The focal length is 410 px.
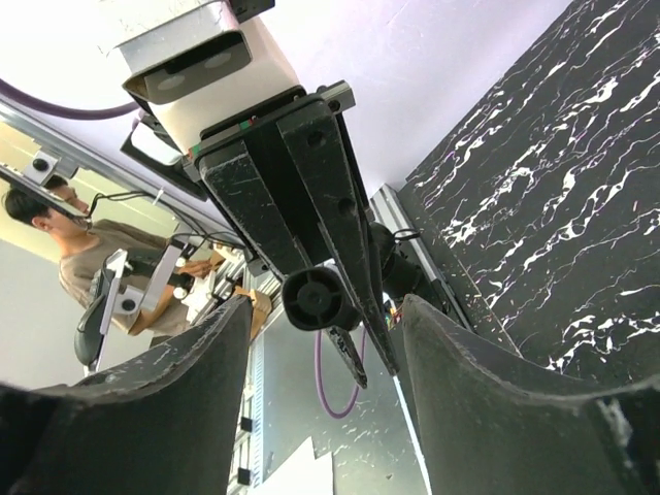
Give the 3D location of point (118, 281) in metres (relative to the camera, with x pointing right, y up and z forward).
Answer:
(-0.315, -0.042, 0.584)

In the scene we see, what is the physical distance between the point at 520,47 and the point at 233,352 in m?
0.821

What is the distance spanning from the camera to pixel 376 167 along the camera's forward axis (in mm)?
855

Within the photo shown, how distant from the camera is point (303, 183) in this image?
16.8 centimetres

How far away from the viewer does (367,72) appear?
0.742 meters

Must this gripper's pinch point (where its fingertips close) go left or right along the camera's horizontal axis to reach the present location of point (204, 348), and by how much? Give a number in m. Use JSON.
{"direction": "left", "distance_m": 0.028}

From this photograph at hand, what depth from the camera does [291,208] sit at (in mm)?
190

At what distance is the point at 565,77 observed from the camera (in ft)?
1.980

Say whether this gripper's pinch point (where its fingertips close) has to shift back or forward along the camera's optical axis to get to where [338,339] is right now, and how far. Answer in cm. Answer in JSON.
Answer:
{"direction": "forward", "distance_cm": 3.2}

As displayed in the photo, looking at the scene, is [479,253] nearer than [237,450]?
Yes

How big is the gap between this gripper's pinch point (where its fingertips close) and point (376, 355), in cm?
50.7

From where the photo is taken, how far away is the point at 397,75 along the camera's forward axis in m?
0.750

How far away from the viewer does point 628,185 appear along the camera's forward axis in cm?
44.2

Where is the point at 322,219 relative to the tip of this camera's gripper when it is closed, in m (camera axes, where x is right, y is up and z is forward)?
(-0.003, 0.033, 0.024)

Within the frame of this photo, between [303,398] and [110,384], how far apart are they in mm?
708

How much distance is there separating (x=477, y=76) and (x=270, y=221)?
28.95 inches

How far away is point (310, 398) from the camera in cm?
71.7

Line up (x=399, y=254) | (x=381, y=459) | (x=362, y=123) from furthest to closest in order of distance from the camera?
(x=362, y=123) → (x=399, y=254) → (x=381, y=459)

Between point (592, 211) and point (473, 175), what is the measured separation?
227mm

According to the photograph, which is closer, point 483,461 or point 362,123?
point 483,461

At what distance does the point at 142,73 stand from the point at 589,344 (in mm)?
438

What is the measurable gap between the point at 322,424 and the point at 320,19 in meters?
0.680

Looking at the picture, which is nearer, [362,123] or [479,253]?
[479,253]

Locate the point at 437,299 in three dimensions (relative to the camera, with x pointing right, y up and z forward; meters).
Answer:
(0.147, -0.068, 0.574)

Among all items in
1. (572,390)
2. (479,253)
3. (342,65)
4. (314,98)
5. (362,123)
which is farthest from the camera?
(362,123)

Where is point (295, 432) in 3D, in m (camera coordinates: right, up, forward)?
(-0.068, -0.316, 0.703)

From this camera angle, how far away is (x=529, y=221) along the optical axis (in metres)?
0.528
